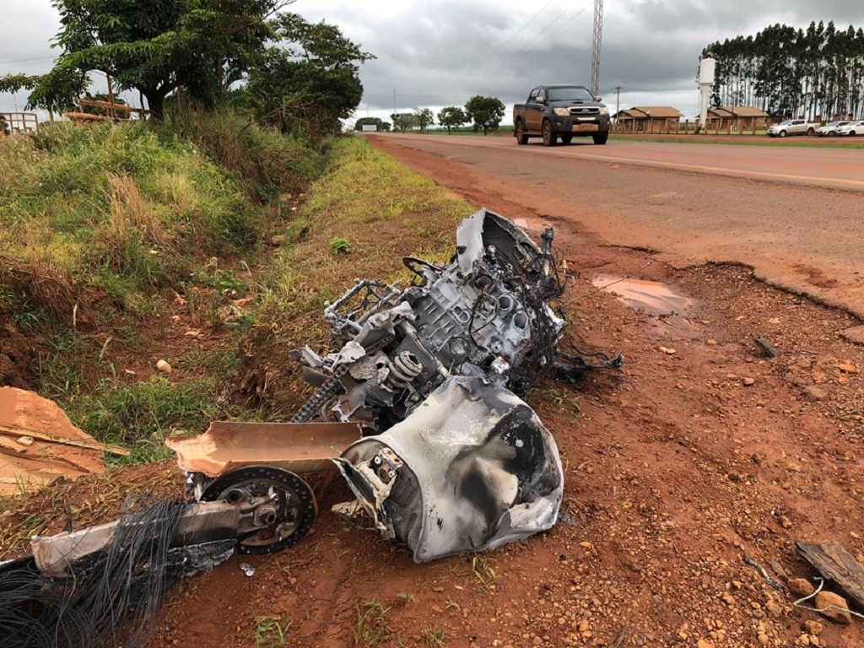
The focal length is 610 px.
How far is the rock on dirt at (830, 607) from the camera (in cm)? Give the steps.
Endpoints: (814, 598), (851, 621)
True size ≈ 16.1 cm
Apparent size = √((851 − 814)² + (621 − 598)²) = 44 px
Distance = focal length × true size ÷ apparent size = 610 × 16.1 ÷ 44 = 223.2 cm
